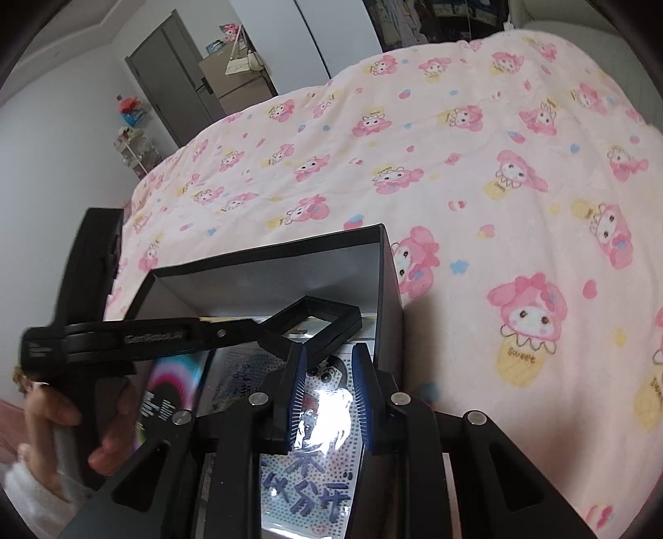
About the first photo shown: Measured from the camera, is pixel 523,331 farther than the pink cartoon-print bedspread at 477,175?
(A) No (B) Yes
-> A
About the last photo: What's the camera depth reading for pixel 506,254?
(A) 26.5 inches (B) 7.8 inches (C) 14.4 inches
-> B
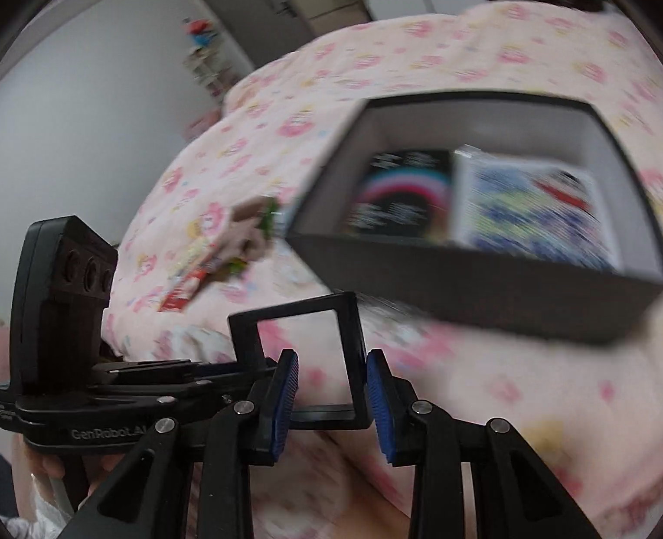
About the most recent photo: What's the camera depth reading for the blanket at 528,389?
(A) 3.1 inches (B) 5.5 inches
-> B
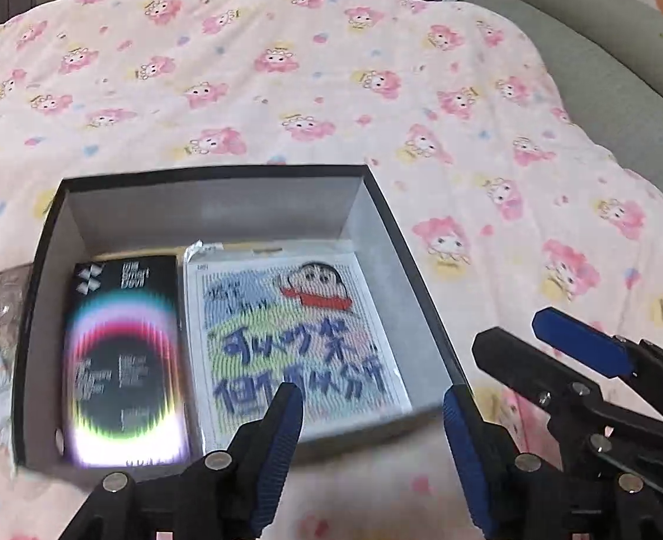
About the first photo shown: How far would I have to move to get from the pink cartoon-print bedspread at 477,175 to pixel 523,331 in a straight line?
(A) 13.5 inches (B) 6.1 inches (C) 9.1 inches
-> C
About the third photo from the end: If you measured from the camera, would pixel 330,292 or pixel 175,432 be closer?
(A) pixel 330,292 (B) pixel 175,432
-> B
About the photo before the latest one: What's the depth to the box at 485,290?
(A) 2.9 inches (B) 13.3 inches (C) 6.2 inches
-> C
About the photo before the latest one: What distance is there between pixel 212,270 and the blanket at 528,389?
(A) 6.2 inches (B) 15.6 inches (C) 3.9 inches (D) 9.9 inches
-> B
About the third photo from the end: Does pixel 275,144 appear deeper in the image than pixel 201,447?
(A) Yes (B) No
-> A
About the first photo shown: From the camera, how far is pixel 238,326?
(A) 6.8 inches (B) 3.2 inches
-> A
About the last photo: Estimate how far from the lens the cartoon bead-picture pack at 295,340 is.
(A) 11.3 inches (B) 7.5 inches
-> A
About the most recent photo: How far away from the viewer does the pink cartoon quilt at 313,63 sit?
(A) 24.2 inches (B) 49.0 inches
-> A
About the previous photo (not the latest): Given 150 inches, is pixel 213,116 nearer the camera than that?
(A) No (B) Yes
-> B
